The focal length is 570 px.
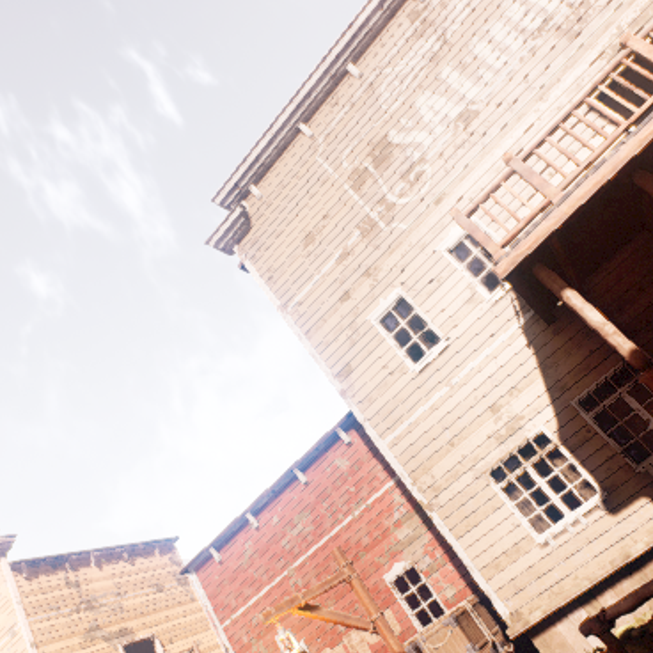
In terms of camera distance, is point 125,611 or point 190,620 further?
point 190,620

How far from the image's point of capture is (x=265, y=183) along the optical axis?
14.7 m

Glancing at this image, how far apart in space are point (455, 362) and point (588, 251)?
10.2 feet

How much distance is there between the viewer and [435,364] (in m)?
11.4

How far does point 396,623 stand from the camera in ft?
44.4

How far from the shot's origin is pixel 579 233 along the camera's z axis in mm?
8653

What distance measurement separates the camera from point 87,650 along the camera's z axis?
18.6 m

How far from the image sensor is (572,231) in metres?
8.46

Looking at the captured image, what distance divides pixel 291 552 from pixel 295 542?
1.06ft

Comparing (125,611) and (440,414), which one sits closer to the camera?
(440,414)

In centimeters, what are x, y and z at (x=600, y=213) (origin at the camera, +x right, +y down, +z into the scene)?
(392, -158, 856)

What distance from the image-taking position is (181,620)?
2246cm

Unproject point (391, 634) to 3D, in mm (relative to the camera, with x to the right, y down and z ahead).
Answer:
(921, 4417, 7815)

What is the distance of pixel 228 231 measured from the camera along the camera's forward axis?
1474 cm

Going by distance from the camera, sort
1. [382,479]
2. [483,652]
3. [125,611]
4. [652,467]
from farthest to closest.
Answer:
[125,611]
[382,479]
[483,652]
[652,467]

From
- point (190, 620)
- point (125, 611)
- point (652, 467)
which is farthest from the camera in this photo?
point (190, 620)

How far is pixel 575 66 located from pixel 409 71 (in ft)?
11.4

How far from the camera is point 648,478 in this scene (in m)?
9.22

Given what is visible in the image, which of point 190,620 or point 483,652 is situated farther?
point 190,620

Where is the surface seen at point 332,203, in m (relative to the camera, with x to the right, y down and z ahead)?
(0.11, -2.80, 13.50)

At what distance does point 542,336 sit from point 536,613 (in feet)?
15.8

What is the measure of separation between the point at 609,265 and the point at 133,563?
21325 millimetres

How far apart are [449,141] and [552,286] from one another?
546cm
